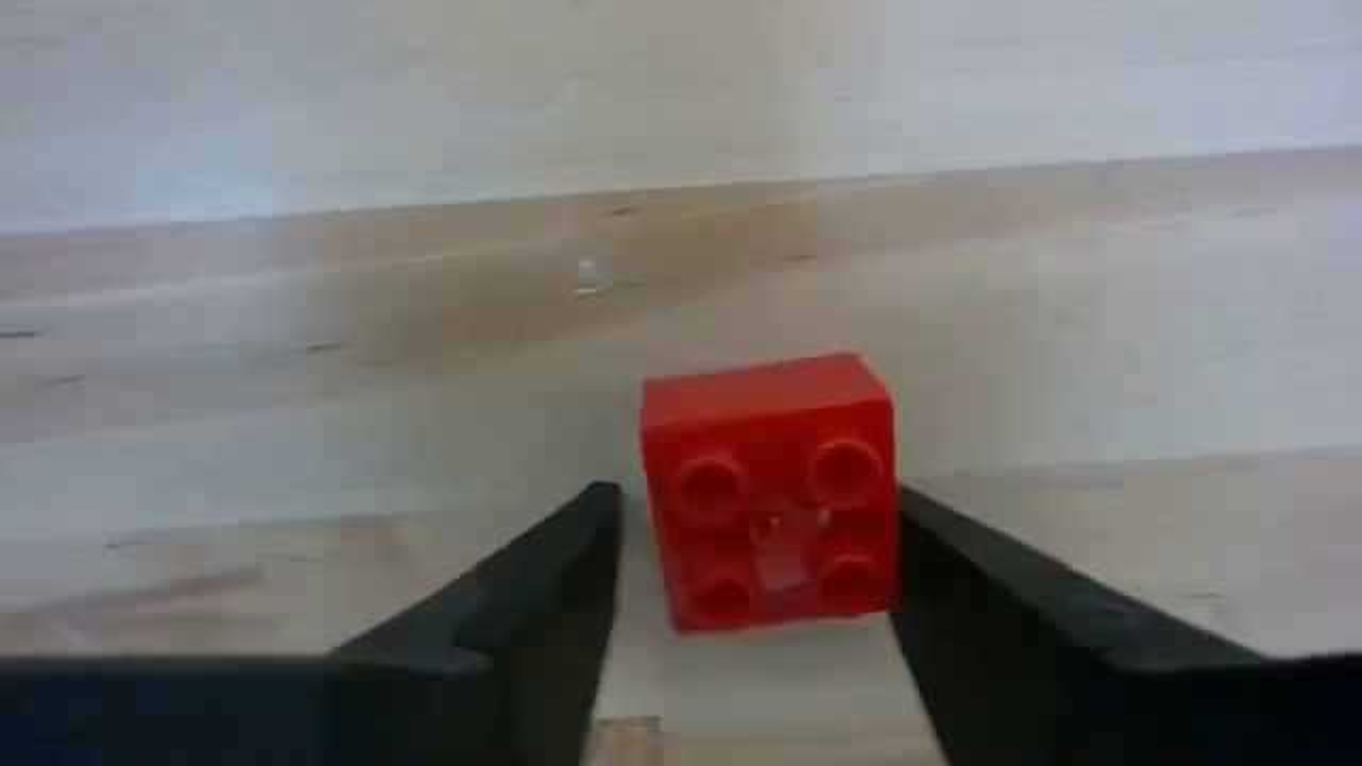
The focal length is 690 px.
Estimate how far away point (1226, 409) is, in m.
0.100
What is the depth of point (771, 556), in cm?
8.7
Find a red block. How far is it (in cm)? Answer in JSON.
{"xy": [769, 437], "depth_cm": 8.2}
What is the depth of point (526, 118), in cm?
8.5
